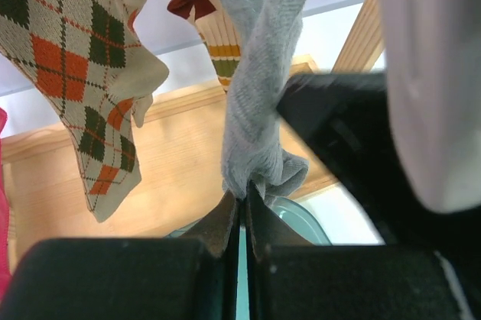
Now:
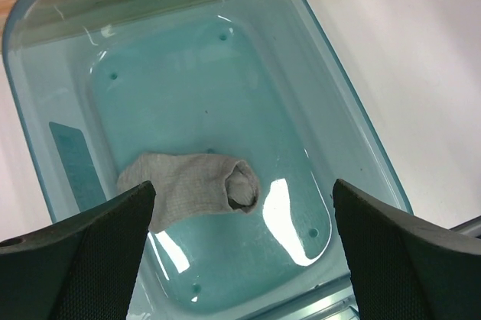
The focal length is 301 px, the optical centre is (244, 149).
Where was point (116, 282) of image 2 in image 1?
on the gripper
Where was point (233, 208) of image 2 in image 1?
out of view
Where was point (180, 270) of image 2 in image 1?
out of view
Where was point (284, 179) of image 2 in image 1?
out of view
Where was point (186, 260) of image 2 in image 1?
out of view
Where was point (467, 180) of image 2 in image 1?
out of view
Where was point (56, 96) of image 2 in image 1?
hidden
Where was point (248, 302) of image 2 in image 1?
out of view
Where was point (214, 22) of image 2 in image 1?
hidden
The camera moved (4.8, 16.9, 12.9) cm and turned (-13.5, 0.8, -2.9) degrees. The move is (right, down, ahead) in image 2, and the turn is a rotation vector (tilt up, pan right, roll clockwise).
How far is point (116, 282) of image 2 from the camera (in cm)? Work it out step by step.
In image 1: it moves with the camera, so can't triangulate
Depth by eye ≈ 10.5 cm
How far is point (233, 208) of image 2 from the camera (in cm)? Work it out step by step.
In image 1: out of view, so can't triangulate
Depth by eye ≈ 27.5 cm
